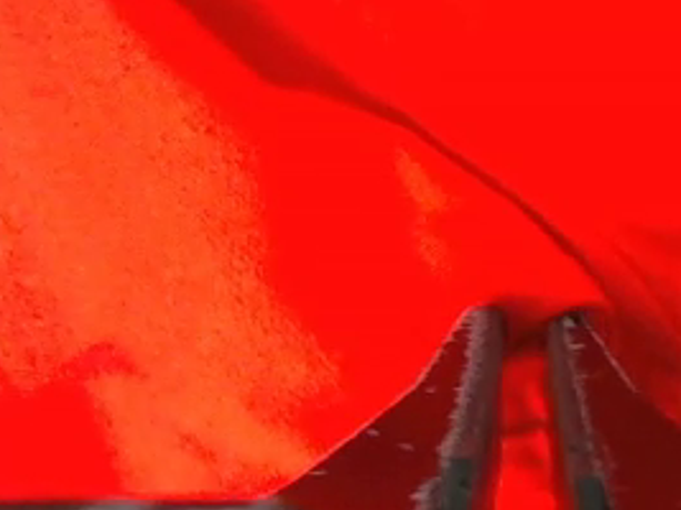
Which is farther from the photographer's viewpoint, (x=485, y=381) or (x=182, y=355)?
(x=182, y=355)

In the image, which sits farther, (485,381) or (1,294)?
(1,294)

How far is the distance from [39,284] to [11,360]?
1.5 centimetres

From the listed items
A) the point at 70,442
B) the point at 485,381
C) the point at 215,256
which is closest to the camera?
the point at 485,381

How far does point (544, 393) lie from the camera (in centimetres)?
14.5

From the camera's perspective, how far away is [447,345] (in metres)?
0.13

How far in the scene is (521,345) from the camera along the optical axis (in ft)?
0.48

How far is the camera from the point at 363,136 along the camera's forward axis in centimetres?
15.1

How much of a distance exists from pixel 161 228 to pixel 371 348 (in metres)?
0.04

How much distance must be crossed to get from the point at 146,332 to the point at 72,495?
34 millimetres

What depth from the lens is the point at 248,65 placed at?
15.8cm

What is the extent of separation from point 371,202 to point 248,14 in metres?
0.04

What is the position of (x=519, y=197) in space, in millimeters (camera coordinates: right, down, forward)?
(26, -8, 143)

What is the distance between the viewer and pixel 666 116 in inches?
5.18

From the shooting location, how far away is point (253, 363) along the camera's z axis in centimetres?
16.2

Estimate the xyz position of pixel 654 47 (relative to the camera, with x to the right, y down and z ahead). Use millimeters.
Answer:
(43, -28, 131)

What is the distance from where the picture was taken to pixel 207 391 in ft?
0.55

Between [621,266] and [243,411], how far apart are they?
0.07 metres

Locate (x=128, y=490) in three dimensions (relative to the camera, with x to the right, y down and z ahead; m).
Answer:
(-0.035, 0.039, 0.179)

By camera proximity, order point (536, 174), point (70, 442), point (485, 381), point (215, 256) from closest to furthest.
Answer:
1. point (485, 381)
2. point (536, 174)
3. point (215, 256)
4. point (70, 442)

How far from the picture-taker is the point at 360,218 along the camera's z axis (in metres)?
0.15

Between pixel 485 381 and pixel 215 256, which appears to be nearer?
pixel 485 381

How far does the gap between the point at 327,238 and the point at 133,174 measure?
3.5cm
